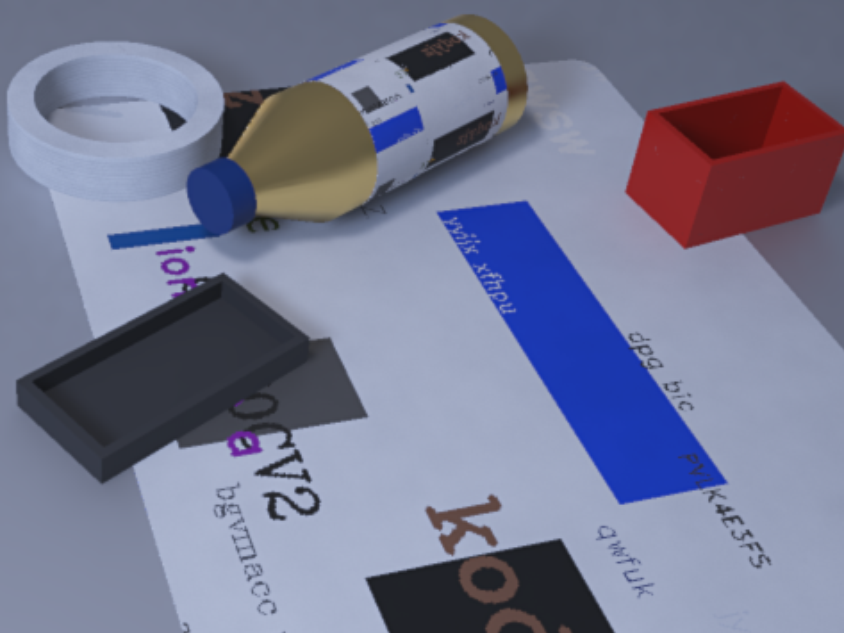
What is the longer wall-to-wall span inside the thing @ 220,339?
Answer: around 95 mm
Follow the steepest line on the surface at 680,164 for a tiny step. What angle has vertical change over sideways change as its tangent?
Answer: around 90 degrees
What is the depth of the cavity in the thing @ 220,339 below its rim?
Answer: around 9 mm
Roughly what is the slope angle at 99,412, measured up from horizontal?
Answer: around 0 degrees
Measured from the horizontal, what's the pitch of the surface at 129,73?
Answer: around 90 degrees
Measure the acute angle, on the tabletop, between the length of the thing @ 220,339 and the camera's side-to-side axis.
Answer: around 48 degrees
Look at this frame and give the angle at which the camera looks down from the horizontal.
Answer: around 40 degrees
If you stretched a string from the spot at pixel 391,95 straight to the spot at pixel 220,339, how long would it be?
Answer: around 137 mm
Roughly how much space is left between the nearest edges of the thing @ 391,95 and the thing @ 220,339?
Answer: around 18 mm
